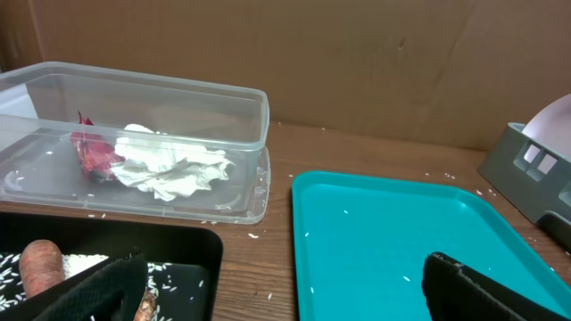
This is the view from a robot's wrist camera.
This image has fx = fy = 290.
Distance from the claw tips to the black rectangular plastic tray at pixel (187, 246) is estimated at 7.9 inches.
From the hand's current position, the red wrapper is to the left.
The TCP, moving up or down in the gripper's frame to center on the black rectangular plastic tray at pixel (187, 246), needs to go 4.6 inches down.
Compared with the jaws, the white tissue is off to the left.
